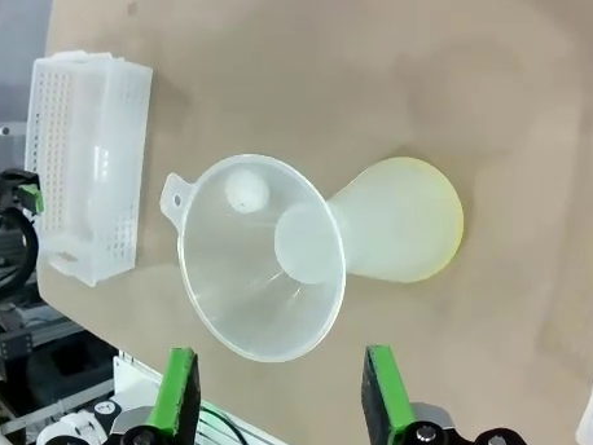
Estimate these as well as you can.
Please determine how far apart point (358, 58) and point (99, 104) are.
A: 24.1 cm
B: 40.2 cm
B
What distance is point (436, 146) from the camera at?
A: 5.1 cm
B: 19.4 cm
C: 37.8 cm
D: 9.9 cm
C
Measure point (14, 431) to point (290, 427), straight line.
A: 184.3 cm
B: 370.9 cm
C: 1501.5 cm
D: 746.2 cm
A
